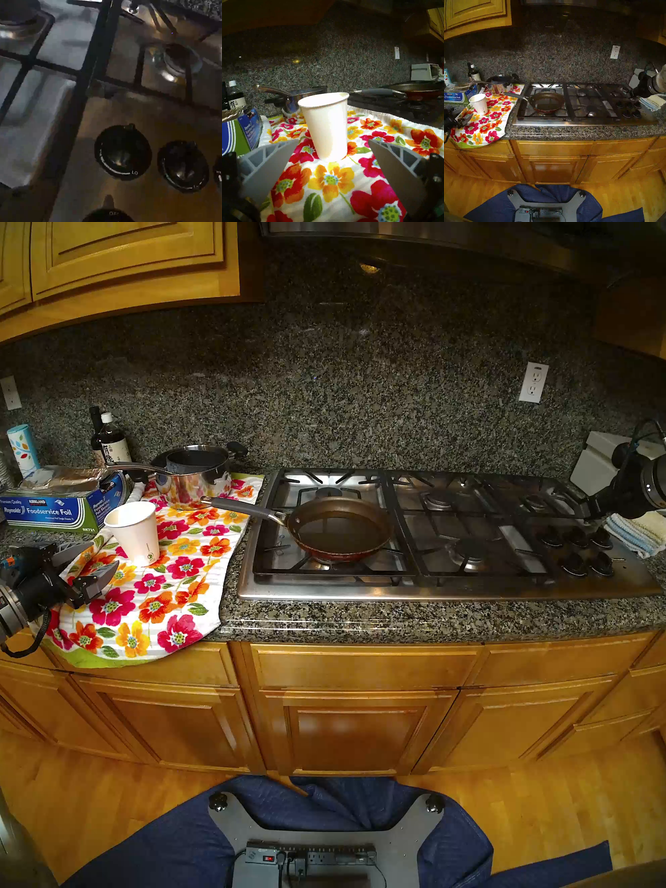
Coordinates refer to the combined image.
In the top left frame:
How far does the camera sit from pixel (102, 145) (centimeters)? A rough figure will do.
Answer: 28 centimeters
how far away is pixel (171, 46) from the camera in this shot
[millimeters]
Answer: 404 millimeters
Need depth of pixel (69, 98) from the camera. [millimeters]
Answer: 303 millimeters
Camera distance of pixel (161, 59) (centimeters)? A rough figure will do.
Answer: 38 centimeters
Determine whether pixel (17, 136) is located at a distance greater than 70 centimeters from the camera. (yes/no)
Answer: no
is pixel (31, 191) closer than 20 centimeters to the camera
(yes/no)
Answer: yes
